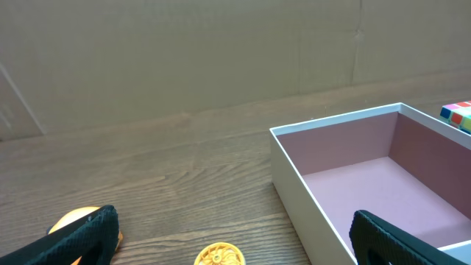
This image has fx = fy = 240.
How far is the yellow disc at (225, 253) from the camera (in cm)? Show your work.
True size ≈ 4.3 cm
Endpoints: (199, 253), (241, 253)
Size in pixels = 241 - 199 = 42 px
Depth = focal length × true size / size in pixels = 240 × 4.3 / 42 = 24.6 cm
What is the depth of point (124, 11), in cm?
48.3
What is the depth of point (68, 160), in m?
0.479
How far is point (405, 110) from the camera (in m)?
0.314
